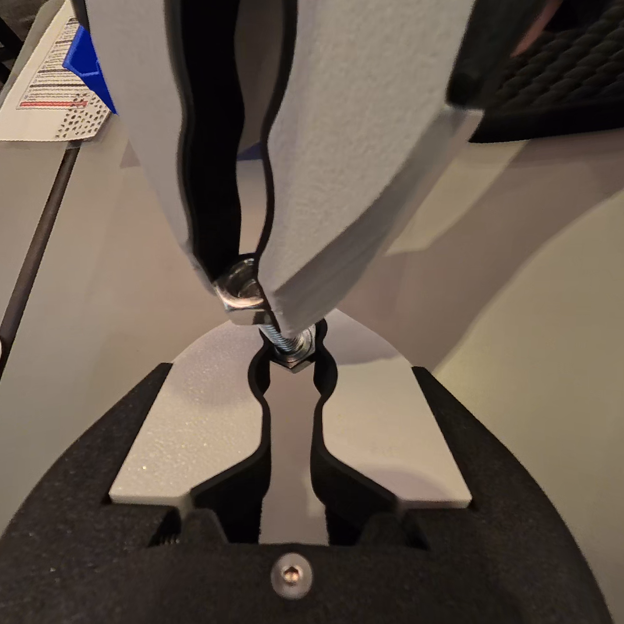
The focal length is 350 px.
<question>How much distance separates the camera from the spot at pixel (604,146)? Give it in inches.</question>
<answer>Roughly 11.5 inches.</answer>
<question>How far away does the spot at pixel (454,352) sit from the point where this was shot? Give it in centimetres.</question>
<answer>I'd say 25.3 centimetres.</answer>
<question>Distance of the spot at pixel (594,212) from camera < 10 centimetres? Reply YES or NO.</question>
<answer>NO</answer>
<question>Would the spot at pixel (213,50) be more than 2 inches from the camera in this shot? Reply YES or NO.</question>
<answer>YES</answer>
